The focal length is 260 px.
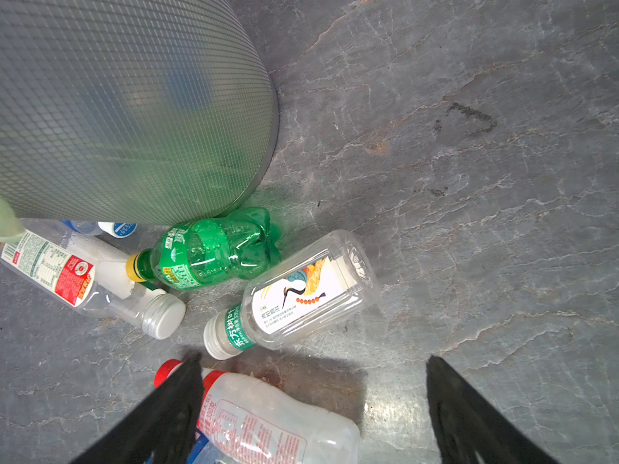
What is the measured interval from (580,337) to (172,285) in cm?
33.9

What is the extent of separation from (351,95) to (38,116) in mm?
233

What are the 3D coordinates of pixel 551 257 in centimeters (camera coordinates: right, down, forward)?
(19.1, 1.9, 20.4)

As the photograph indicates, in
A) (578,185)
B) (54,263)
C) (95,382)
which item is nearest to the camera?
(578,185)

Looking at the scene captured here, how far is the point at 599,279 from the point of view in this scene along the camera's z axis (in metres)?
0.19

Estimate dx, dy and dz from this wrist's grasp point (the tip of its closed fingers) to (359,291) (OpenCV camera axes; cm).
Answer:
(2.8, -1.1, 8.2)

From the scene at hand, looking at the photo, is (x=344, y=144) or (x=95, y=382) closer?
(x=344, y=144)

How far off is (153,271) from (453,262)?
0.27 meters

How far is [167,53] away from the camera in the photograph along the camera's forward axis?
0.14m

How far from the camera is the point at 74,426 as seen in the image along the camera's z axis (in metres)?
0.33

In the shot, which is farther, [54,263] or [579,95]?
[54,263]

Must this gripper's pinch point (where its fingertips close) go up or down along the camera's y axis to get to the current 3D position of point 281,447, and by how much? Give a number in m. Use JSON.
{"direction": "down", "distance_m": 0.098}

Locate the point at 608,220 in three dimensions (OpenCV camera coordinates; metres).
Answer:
(0.227, -0.008, 0.195)

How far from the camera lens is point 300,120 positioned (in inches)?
10.81

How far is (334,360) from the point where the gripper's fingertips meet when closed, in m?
0.17

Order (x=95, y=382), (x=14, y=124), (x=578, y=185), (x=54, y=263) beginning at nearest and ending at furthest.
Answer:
(x=14, y=124)
(x=578, y=185)
(x=54, y=263)
(x=95, y=382)

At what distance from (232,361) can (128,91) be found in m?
0.24

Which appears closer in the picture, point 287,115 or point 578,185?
point 578,185

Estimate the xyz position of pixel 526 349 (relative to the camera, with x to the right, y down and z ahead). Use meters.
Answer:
(0.170, 0.086, 0.204)

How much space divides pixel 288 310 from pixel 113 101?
159 mm

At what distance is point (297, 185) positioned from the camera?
0.27 metres

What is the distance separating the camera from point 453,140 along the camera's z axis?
230 millimetres

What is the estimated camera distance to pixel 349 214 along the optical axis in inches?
9.92

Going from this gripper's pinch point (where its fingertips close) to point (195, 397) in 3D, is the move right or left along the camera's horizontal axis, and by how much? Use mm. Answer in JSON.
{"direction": "left", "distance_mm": 47}

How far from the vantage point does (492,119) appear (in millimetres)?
222

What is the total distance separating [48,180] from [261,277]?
5.49 inches

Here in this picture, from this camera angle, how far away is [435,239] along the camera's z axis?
229 mm
